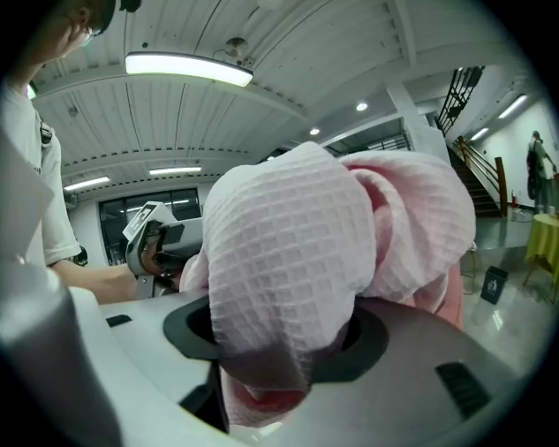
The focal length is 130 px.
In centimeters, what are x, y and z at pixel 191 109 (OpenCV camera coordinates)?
(-124.3, -160.0, 131.1)

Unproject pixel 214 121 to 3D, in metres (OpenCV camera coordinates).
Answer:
(-1.072, -1.677, 1.730)

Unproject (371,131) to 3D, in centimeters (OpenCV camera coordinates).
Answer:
(98.1, -97.4, 108.0)

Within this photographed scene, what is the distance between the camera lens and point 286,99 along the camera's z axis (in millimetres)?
1586

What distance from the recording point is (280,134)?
2.458 metres

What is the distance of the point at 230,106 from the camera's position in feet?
4.925

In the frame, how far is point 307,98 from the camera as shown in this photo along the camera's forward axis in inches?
63.12

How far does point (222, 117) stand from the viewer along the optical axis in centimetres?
169.1

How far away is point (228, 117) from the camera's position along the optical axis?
174.6cm

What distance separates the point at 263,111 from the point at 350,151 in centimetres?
158.5

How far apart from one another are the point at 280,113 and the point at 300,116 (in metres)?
0.365

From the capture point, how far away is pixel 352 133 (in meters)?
1.150

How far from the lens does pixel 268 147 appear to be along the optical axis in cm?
282.8

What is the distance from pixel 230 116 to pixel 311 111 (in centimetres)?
134.8

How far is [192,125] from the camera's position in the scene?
1.627m
